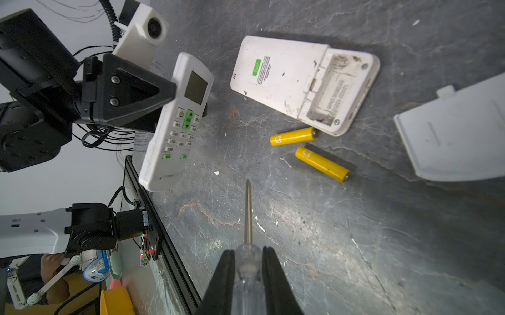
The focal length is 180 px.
From this camera angle, which side of the white remote at (x=172, y=141) should you avoid searching to find the green sticker at (x=258, y=60): left or right?
(A) right
(B) left
=> B
A caption banner slides in from one edge of the photo. From which edge, top or bottom, must it come to cover the green sticker at (x=258, y=60) before the white remote at (x=172, y=141)?
(A) bottom
(B) top
=> B
If the image is covered over from the bottom upward, is the white remote at (x=172, y=141) hidden before the green sticker at (x=258, y=60)?
(A) no
(B) yes
=> B
Is the white remote at (x=172, y=141) closer to the image's right edge than to its left edge?
(A) no
(B) yes
=> A
